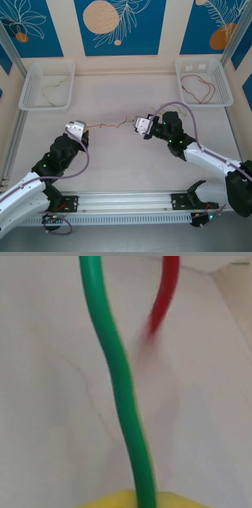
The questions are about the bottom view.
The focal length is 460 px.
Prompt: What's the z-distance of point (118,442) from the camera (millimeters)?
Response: 375 millimeters, roughly.

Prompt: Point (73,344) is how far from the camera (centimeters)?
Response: 40.5 centimeters, roughly.

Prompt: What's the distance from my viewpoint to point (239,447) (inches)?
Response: 18.5 inches, roughly.

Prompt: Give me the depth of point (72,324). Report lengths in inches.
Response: It's roughly 16.5 inches from the lens.

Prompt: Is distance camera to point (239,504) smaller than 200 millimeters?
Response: Nope.

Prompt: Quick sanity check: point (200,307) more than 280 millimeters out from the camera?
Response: Yep.

